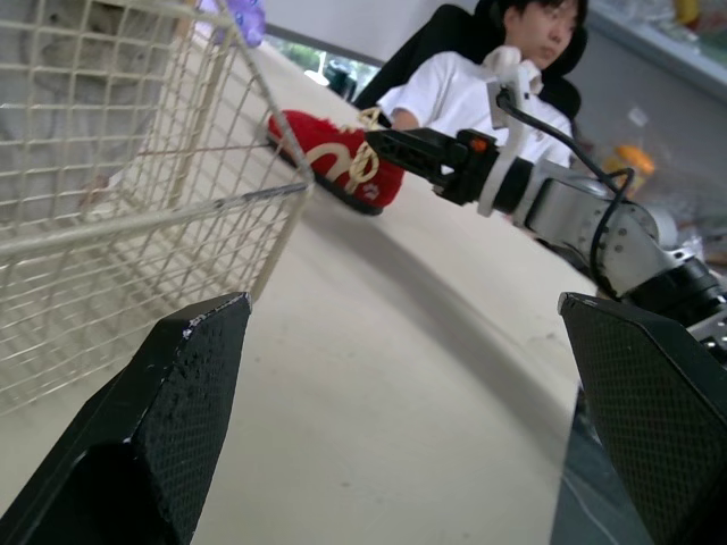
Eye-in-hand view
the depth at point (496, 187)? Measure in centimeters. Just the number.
33.8

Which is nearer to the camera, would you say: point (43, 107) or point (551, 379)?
point (43, 107)

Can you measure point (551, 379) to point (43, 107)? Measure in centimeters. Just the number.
37.6

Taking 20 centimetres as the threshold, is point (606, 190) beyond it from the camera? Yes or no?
Yes

